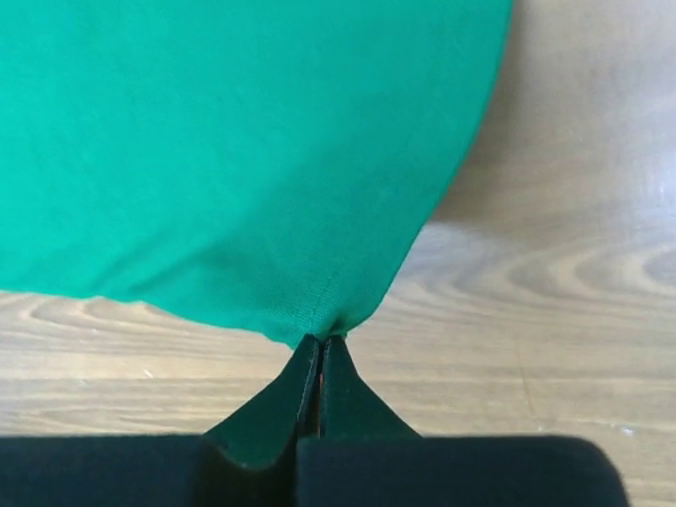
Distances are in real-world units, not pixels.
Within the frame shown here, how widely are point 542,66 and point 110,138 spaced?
0.552ft

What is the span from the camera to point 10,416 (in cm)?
36.1

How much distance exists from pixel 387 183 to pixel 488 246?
4.1 centimetres

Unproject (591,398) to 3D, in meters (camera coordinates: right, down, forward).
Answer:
(0.094, 0.053, 0.189)

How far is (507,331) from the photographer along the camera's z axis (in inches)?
7.50

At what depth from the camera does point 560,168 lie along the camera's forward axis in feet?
0.53

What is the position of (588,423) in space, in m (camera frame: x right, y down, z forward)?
(0.095, 0.065, 0.194)

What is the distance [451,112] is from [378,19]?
36 mm

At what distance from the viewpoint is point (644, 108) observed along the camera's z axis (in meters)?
0.15

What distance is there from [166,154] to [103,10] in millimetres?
55

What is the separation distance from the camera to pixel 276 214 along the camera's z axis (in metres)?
0.20

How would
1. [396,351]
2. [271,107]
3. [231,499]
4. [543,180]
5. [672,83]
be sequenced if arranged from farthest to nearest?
[396,351] > [271,107] > [543,180] > [672,83] > [231,499]

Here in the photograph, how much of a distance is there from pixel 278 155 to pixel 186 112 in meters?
0.04

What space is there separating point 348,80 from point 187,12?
0.06 m

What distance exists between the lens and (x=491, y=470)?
0.03 m

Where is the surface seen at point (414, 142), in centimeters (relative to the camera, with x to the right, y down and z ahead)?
(2.5, -3.6, 17.1)

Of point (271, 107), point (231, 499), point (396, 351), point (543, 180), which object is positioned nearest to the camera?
point (231, 499)

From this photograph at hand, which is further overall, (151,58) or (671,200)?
(151,58)

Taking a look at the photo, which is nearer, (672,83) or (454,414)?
(672,83)

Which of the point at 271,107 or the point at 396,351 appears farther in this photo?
the point at 396,351

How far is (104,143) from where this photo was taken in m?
0.22

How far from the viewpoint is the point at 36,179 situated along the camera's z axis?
0.807 ft

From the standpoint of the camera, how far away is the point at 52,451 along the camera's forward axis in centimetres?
3.3
